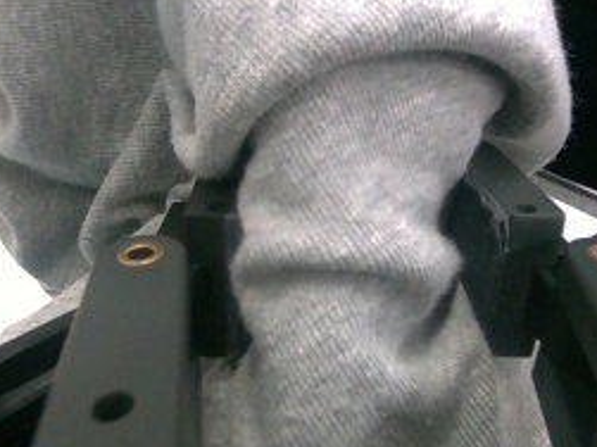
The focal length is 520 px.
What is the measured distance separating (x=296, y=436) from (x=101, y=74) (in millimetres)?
90

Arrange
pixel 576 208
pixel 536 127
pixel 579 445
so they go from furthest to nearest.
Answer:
pixel 576 208 → pixel 536 127 → pixel 579 445

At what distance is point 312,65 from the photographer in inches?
2.88

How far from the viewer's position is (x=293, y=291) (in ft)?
0.254

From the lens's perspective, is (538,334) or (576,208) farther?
(576,208)

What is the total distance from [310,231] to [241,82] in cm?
2.4

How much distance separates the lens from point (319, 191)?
0.078 metres

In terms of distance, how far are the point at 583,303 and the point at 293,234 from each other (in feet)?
0.138

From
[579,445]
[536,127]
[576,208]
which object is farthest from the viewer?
[576,208]

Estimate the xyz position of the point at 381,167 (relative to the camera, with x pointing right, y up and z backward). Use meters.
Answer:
(0.013, 0.009, -0.080)

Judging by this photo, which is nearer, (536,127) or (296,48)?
(296,48)

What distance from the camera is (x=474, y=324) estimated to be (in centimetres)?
8.7

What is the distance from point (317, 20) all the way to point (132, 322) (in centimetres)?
4.8

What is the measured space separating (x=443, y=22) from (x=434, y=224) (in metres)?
0.032

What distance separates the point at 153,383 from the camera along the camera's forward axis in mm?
57

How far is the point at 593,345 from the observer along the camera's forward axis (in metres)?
0.066

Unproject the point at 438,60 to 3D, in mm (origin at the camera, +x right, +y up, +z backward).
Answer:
(22, 25, -79)

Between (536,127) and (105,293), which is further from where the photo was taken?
(536,127)

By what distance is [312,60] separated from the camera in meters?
0.073

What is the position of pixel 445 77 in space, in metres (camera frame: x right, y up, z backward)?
(0.023, 0.023, -0.080)

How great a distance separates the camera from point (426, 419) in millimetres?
79

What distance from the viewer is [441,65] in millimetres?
79
